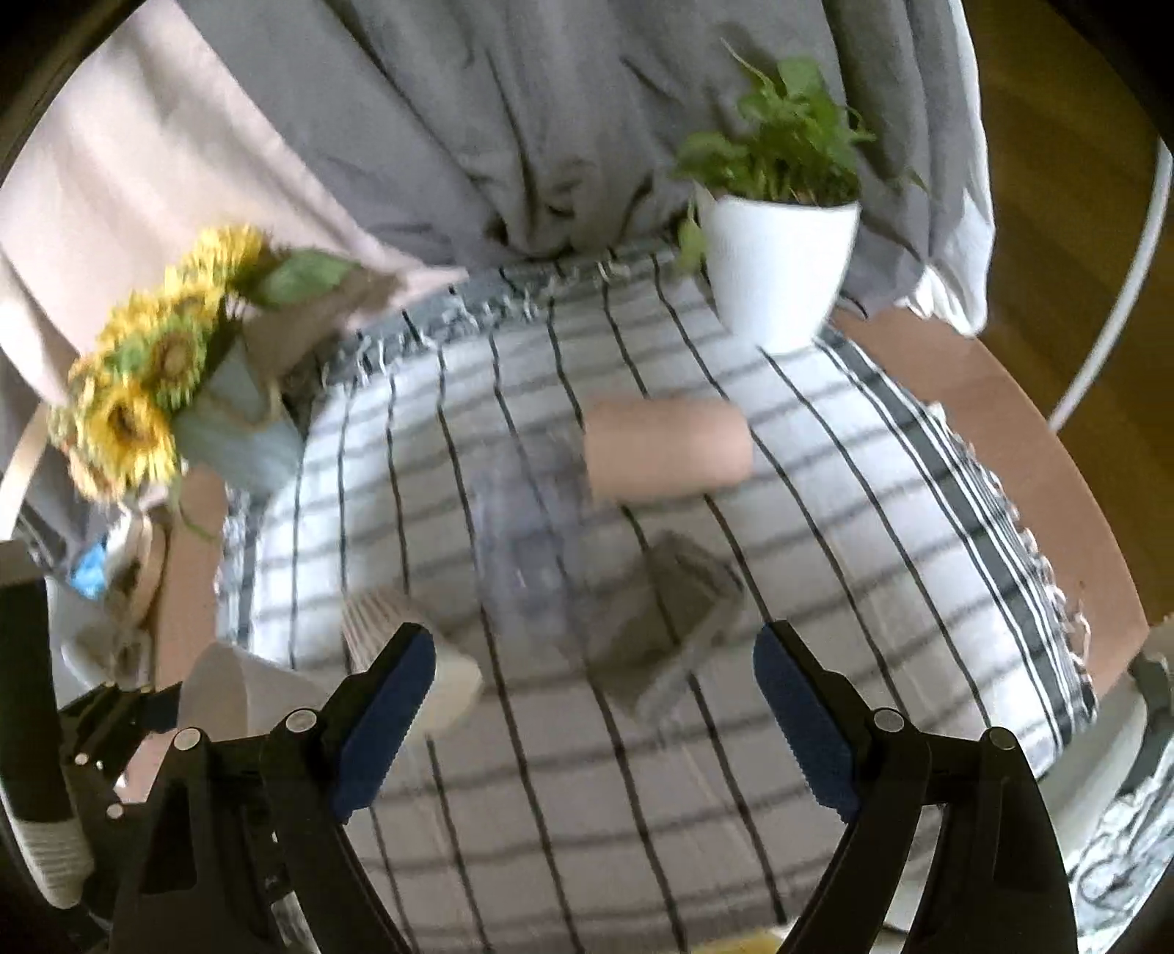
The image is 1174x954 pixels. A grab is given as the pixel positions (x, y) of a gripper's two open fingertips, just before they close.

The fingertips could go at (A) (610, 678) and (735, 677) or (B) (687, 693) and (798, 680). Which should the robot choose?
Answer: A

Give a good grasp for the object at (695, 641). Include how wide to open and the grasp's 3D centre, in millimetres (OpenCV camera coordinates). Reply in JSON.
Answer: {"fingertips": [[661, 639], [743, 647]], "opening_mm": 48, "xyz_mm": [62, 80, 245]}

